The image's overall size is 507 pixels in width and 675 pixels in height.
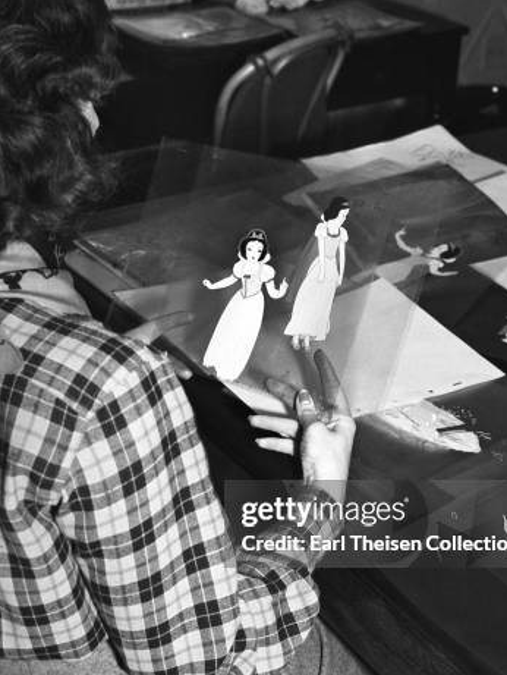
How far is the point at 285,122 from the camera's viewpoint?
2.04 m

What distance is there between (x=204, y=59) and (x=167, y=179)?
100 cm

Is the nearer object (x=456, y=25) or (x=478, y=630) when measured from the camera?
(x=478, y=630)

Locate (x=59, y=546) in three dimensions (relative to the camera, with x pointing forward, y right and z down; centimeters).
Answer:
(81, -16, 17)

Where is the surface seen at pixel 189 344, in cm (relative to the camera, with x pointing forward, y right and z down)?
(103, -7, 1)

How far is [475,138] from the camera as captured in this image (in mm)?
1630

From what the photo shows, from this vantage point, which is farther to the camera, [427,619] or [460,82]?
[460,82]

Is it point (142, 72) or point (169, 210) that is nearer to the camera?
point (169, 210)

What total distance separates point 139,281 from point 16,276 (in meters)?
0.33

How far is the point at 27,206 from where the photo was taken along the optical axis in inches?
32.5

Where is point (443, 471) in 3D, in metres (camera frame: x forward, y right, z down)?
(0.91, 0.18, 0.12)

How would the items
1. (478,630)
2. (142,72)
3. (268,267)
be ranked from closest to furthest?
(478,630) → (268,267) → (142,72)

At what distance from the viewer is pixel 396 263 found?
3.85 ft

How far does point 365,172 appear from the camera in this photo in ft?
4.62

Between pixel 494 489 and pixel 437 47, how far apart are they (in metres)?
1.82

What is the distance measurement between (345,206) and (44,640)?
52cm

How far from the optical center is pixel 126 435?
30.2 inches

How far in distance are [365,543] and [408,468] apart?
0.08m

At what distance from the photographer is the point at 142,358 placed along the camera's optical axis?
78cm

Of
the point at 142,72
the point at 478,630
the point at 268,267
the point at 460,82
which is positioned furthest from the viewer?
the point at 460,82

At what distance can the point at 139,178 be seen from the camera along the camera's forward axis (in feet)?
4.80

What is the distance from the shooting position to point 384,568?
85cm

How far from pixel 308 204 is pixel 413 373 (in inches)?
12.5
